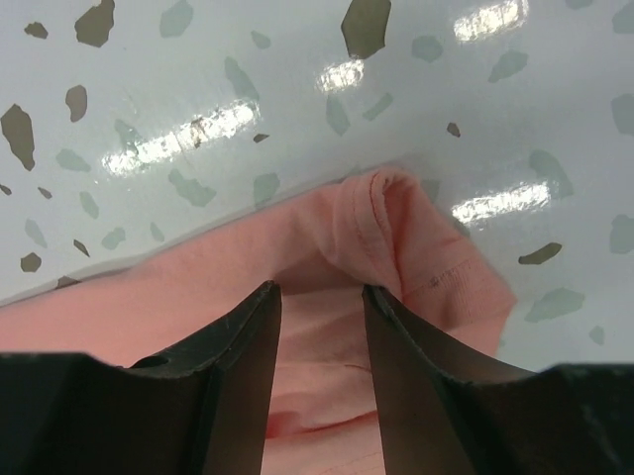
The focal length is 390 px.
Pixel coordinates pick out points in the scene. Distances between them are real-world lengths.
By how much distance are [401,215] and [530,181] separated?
43 millimetres

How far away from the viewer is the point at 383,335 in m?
0.106

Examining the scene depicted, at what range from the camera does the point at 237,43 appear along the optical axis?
0.125 meters

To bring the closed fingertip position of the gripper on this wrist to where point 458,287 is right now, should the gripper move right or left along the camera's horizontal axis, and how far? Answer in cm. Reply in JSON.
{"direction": "right", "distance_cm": 5.0}

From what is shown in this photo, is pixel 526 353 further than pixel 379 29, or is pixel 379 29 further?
pixel 526 353

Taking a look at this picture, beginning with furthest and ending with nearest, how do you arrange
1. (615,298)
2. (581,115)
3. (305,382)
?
(305,382) > (615,298) > (581,115)

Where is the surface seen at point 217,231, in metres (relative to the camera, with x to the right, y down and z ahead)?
(-0.042, -0.005, 0.152)

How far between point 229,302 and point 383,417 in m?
0.081

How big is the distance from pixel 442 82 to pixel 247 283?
10.0 cm

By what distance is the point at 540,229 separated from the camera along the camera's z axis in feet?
0.431

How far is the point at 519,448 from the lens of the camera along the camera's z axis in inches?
1.58

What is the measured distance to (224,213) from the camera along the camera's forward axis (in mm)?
150

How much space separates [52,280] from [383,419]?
0.536 feet

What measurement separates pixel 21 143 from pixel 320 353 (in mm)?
147

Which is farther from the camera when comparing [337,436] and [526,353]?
[337,436]

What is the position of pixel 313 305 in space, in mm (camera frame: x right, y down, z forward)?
(-5, 24, 154)

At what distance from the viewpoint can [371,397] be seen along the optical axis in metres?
0.165

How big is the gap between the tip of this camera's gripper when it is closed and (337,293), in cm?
0.7

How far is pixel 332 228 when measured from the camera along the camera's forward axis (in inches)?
5.46

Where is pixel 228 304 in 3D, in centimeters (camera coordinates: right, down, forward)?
(-4.0, 2.5, 16.1)

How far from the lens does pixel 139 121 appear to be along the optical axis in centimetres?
14.1

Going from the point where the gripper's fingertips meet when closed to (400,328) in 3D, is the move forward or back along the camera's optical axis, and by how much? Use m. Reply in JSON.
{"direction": "back", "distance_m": 0.054}

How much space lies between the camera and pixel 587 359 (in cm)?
14.8

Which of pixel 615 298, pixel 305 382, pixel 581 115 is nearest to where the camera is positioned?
pixel 581 115

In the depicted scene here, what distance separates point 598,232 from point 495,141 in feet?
0.155

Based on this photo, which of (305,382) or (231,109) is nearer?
(231,109)

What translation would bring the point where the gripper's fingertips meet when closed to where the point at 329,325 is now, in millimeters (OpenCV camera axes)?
(3, 15, 6)
